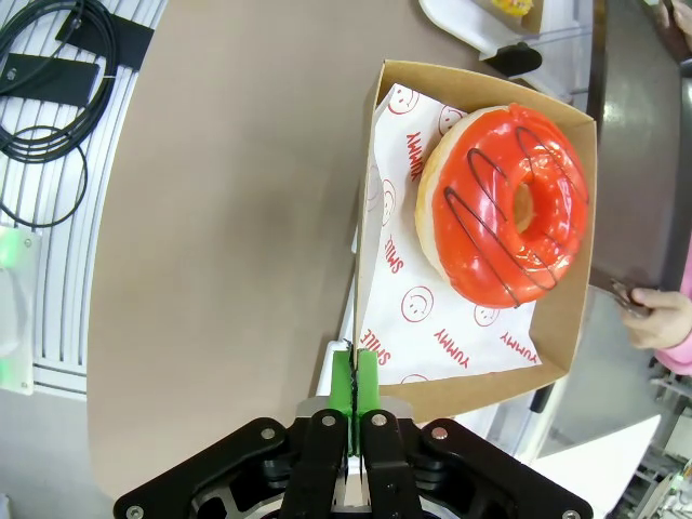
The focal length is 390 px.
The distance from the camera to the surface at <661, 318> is 33.3 centimetres.
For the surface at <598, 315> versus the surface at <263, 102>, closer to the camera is the surface at <263, 102>.
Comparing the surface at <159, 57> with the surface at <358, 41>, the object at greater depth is the surface at <358, 41>.
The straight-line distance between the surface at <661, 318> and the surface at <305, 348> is 41.1 centimetres.
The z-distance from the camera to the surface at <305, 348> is 43.4 centimetres.
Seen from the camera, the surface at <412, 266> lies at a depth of 17.3 centimetres.
